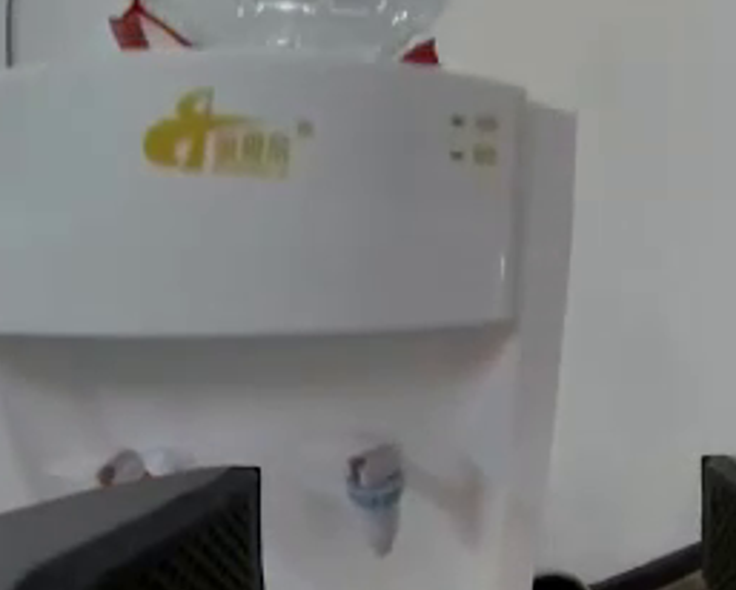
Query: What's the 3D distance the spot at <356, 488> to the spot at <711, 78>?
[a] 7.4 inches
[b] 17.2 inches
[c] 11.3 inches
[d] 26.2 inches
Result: d
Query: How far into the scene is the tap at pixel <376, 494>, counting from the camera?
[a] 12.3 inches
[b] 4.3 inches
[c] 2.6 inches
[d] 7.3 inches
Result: d
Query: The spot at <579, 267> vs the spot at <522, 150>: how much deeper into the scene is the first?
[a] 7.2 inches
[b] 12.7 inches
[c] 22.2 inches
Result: b
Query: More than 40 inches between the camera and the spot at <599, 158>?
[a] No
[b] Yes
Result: a
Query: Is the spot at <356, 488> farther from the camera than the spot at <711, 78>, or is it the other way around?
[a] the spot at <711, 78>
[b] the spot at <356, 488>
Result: a
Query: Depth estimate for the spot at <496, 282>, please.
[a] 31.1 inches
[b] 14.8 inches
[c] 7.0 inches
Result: c
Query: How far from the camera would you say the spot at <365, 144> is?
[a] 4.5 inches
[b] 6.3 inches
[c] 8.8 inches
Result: b
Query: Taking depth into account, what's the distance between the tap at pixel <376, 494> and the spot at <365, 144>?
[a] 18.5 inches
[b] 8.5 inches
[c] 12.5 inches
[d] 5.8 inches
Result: d
